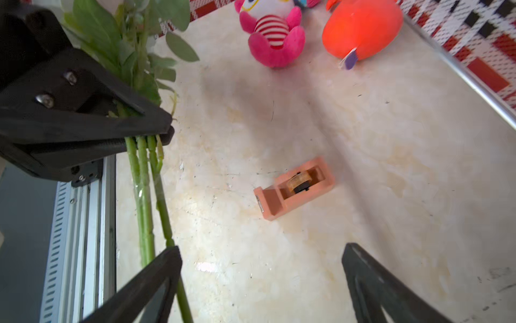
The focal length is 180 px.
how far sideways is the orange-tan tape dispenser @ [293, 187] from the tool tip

Right: 48 millimeters.

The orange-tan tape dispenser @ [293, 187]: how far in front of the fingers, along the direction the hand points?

157 millimeters.

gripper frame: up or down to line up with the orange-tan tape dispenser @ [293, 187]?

Down.

